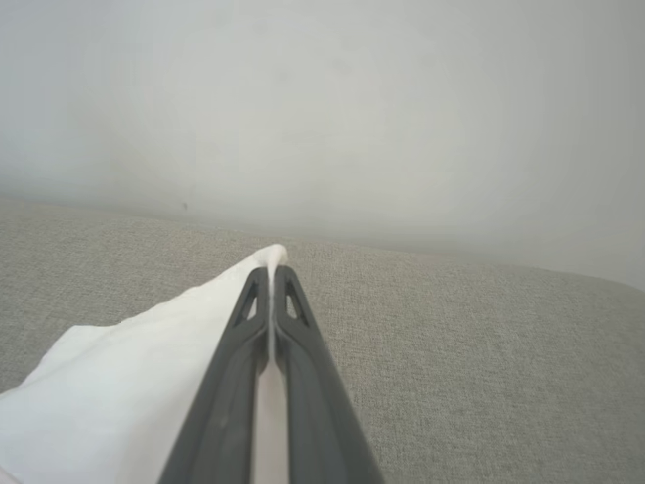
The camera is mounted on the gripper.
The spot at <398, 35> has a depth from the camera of 283 mm.
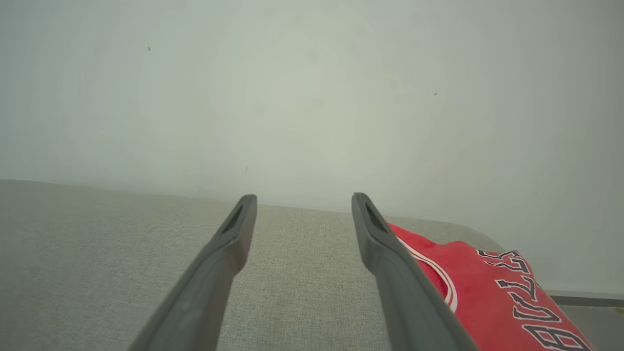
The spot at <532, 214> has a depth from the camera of 524 mm.
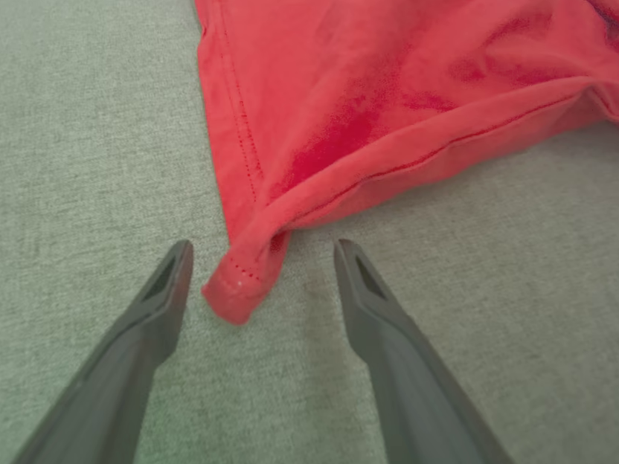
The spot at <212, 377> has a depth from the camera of 101 mm.
